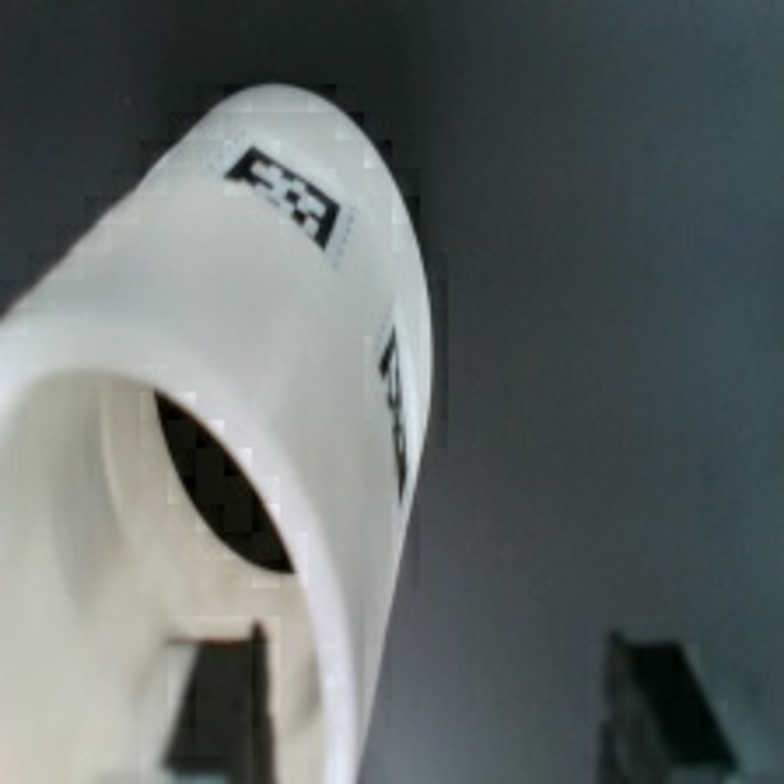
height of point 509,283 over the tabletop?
0.0 centimetres
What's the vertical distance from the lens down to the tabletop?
16.0 centimetres
